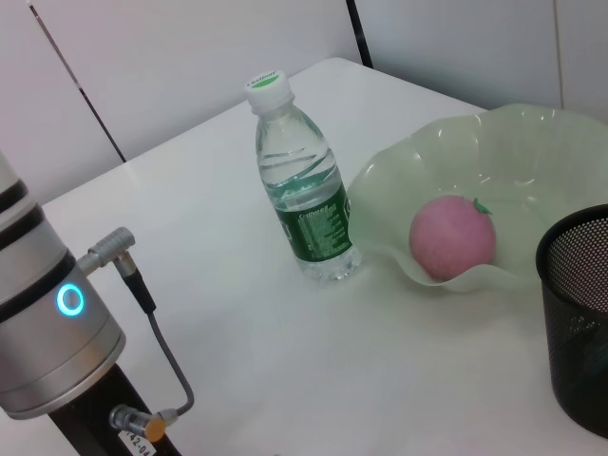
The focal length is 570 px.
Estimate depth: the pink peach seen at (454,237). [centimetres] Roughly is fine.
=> 41 cm
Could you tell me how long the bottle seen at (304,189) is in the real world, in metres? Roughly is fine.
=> 0.18 m
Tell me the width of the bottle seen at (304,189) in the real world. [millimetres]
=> 58 mm
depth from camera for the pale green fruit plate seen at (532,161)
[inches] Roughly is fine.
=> 19 in
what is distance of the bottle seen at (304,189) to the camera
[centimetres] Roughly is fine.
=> 43 cm
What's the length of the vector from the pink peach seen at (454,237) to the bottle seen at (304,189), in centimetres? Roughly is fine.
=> 11 cm
